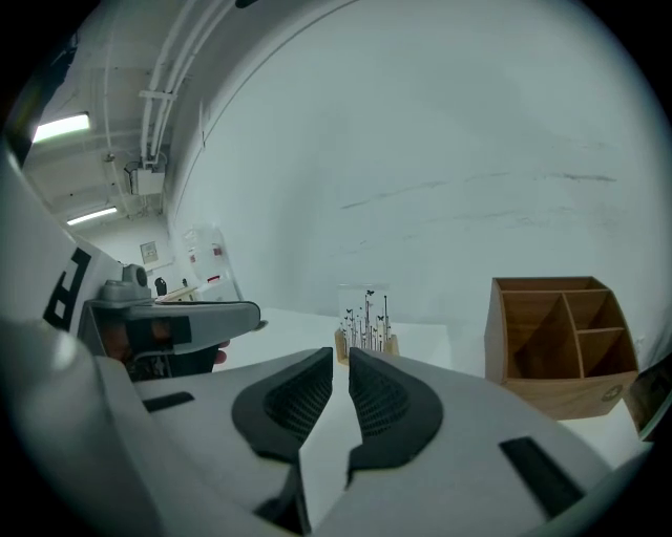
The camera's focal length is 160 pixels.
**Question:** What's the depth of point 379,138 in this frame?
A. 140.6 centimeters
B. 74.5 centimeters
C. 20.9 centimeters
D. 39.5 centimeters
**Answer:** D

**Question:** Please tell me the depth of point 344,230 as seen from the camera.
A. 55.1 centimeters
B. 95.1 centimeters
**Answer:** A

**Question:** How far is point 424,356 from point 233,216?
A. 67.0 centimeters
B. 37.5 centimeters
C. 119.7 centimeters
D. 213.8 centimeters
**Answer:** C

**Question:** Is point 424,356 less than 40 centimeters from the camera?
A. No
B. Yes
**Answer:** B

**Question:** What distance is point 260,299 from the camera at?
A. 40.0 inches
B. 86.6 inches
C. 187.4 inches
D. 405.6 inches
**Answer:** A

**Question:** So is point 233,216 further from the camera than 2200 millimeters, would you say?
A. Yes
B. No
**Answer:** B

